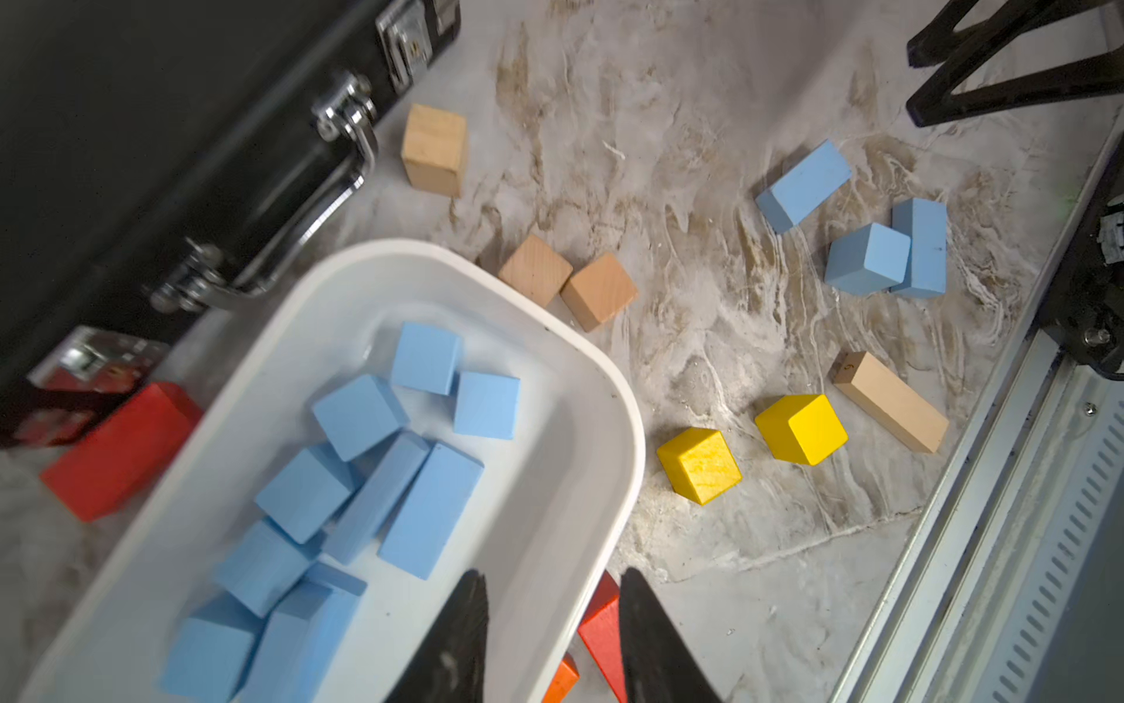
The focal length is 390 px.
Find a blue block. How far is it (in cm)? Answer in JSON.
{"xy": [360, 413], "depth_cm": 18.7}
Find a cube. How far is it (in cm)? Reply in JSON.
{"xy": [802, 428], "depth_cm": 22.7}
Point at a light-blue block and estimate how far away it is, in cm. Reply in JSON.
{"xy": [451, 472], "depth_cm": 20.5}
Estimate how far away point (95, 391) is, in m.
0.171
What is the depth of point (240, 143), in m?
0.164
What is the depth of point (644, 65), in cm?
26.4
